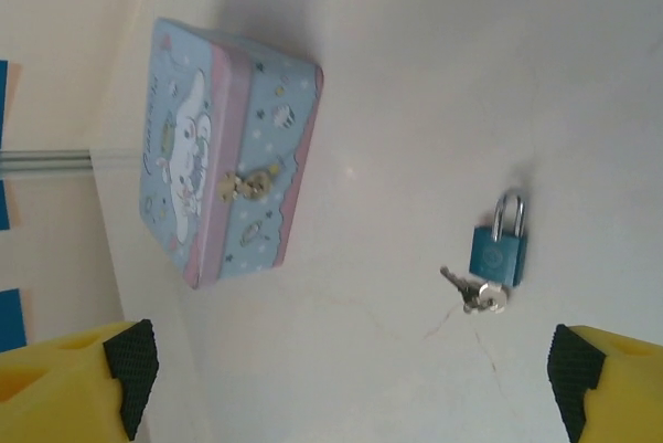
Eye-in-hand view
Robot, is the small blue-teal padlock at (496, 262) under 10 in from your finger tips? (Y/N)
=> Y
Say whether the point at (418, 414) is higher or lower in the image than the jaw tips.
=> lower
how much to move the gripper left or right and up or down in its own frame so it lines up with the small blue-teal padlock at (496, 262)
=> right 2.7 in / down 2.0 in
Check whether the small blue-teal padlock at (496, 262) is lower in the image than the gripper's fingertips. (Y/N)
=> N
